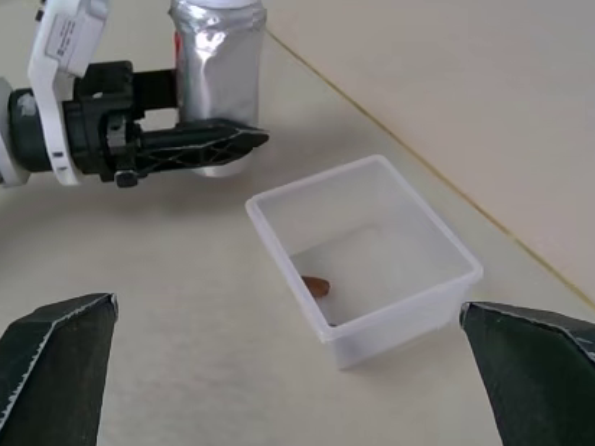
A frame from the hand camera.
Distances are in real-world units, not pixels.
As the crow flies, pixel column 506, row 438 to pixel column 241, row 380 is 0.202 metres.
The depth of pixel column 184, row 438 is 0.258 metres.
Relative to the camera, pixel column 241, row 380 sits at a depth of 0.278 metres.
